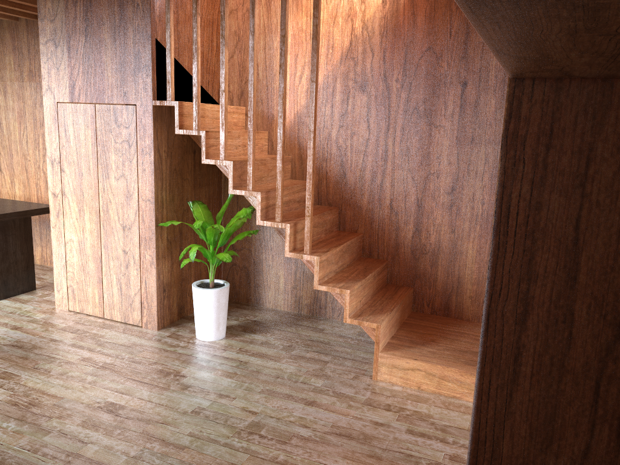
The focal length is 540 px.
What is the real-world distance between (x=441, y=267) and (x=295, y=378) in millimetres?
1321

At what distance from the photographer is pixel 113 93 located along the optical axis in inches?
142

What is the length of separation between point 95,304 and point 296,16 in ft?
8.48

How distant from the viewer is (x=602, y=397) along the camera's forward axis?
0.34 metres

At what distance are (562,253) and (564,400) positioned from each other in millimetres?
98

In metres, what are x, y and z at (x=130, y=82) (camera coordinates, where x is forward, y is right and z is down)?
(3.54, -1.24, -1.01)

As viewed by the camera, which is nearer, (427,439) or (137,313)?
(427,439)

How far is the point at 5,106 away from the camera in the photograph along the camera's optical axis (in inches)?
204

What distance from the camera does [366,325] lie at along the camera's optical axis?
3.17 metres

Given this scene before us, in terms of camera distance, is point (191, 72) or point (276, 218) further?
point (191, 72)

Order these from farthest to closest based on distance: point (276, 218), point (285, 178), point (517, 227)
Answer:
point (285, 178), point (276, 218), point (517, 227)

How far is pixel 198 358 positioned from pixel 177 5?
2759 mm

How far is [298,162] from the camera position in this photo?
4069 mm

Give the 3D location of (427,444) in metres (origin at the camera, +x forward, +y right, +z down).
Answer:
(2.58, 0.52, 1.00)

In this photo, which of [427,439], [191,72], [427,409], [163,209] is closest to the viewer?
[427,439]

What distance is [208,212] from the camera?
377cm

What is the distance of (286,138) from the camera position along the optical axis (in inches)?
160

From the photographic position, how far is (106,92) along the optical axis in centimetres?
363

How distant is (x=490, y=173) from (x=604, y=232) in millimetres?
3382

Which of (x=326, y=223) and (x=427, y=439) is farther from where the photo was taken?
(x=326, y=223)

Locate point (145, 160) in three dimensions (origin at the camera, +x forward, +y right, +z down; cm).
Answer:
(360, -117, -50)

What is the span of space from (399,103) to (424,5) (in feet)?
2.10

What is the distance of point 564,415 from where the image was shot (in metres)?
0.35
